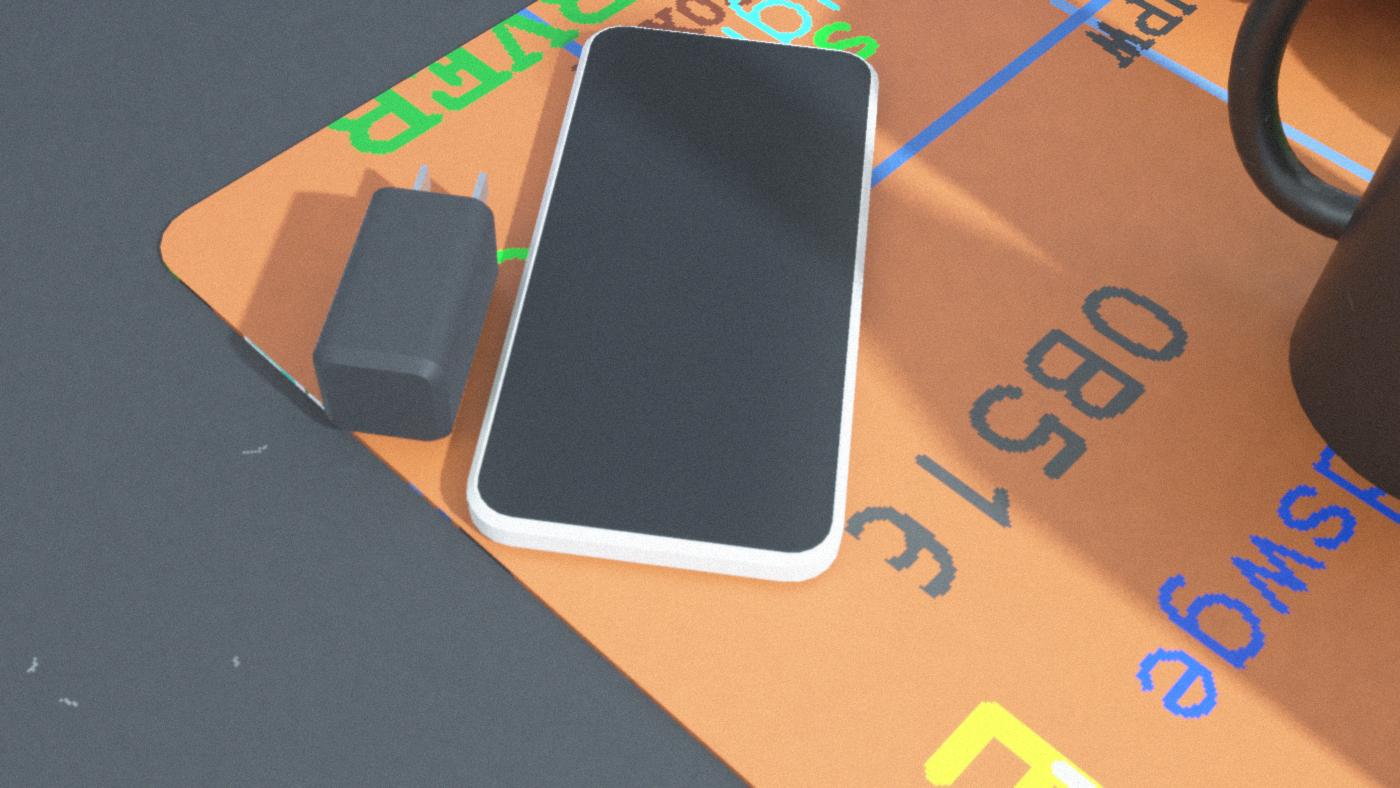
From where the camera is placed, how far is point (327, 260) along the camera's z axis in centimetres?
33.6

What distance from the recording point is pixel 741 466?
29.7 centimetres

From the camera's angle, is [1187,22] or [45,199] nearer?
[45,199]

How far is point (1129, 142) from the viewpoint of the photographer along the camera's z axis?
37.1cm

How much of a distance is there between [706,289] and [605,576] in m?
0.068

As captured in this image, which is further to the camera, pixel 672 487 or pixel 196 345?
pixel 196 345

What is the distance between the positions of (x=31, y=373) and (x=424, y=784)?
0.124 m

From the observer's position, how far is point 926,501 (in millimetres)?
304

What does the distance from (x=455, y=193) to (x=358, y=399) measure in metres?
0.071

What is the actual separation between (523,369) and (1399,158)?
16.9 cm

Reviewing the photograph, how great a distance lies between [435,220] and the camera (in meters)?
0.310

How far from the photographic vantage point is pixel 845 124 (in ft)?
1.176

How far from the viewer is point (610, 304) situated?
32.1 centimetres

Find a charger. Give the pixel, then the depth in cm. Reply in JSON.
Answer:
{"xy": [408, 312], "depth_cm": 29.5}

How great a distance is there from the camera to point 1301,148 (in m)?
0.372

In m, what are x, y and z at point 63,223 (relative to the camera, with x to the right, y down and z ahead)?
(-0.140, -0.037, 0.342)

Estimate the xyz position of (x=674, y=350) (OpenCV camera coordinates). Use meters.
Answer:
(-0.005, -0.009, 0.314)

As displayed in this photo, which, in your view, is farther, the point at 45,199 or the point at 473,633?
the point at 45,199
